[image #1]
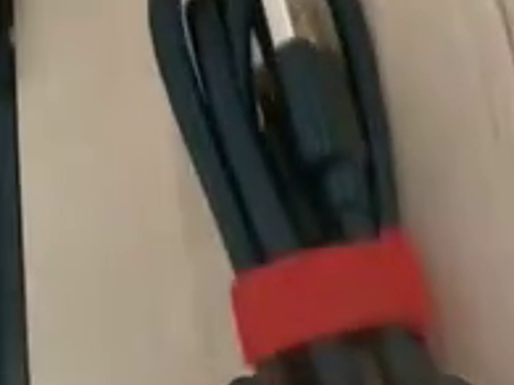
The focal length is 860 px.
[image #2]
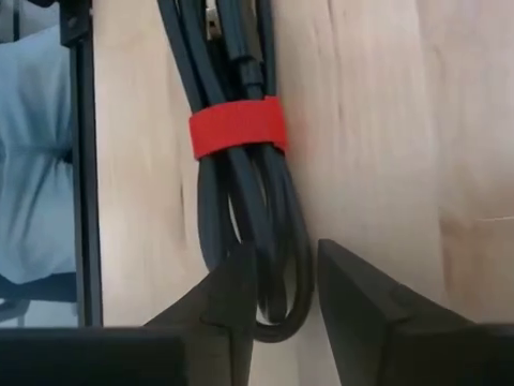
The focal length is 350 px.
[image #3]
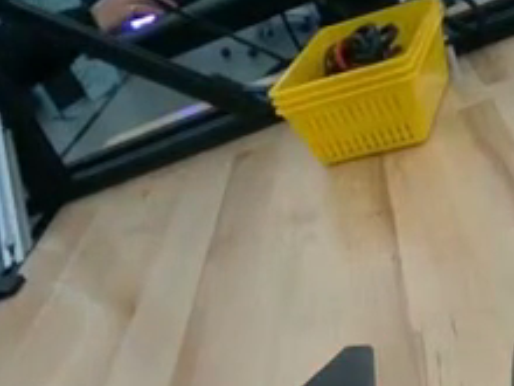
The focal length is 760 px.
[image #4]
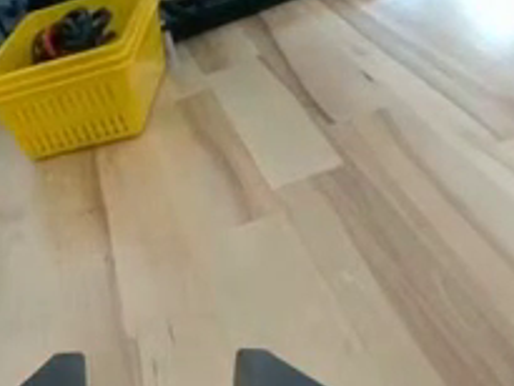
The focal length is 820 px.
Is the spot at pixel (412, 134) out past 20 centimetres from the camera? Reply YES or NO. YES.
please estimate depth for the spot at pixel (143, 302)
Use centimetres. Roughly 39.2 centimetres from the viewpoint.
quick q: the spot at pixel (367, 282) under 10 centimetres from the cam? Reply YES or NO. NO.
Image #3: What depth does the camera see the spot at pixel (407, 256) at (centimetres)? The spot at pixel (407, 256) sits about 43.0 centimetres away.
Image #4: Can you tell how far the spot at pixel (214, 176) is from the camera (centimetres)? That's 48.5 centimetres.
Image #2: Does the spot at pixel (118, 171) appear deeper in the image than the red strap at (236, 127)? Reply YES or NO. YES.
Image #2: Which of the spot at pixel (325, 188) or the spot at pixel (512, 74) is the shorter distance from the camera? I'd say the spot at pixel (512, 74).
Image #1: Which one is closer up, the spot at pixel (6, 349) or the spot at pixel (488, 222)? I'd say the spot at pixel (488, 222).
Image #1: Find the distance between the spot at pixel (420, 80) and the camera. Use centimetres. I'd estimate 14.6 centimetres.
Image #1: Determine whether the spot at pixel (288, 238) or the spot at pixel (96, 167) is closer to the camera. Going with the spot at pixel (288, 238).
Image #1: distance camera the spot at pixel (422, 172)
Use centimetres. Depth: 14.3 centimetres.
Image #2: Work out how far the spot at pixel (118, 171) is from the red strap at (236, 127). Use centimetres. Approximately 8.5 centimetres.
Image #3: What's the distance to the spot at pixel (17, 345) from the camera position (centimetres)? 55.4 centimetres or so.
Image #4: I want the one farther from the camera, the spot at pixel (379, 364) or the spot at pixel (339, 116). Farther: the spot at pixel (339, 116)
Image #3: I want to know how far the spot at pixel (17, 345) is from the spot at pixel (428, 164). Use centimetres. approx 31.4 centimetres
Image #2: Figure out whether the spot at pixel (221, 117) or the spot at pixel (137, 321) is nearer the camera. The spot at pixel (221, 117), it seems.
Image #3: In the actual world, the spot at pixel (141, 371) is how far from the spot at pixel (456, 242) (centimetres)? 19.7 centimetres
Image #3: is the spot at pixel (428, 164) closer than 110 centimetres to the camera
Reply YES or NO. YES.
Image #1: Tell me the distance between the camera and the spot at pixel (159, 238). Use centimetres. It's about 17.6 centimetres away.
